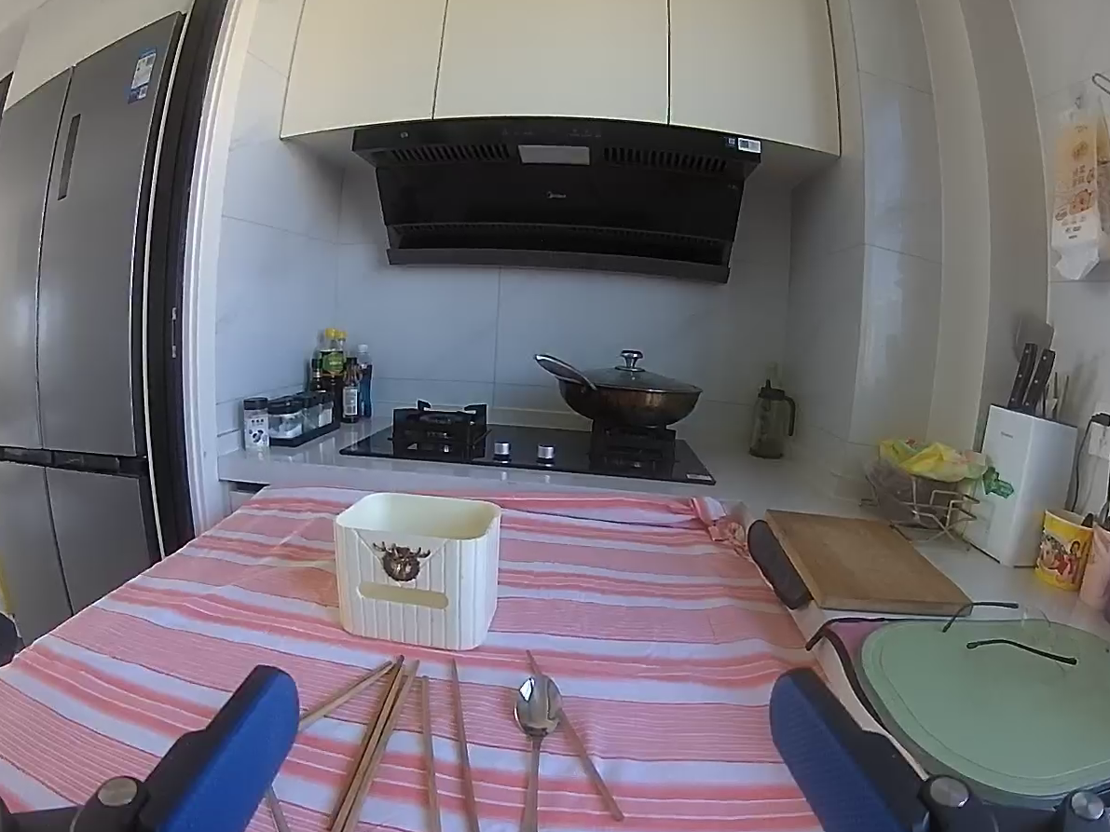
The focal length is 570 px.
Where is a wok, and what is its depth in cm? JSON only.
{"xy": [622, 395], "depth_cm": 111.4}
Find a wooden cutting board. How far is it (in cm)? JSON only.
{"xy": [849, 563], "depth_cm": 64.7}
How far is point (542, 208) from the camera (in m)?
1.258
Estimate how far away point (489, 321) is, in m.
1.505
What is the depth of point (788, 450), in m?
1.337
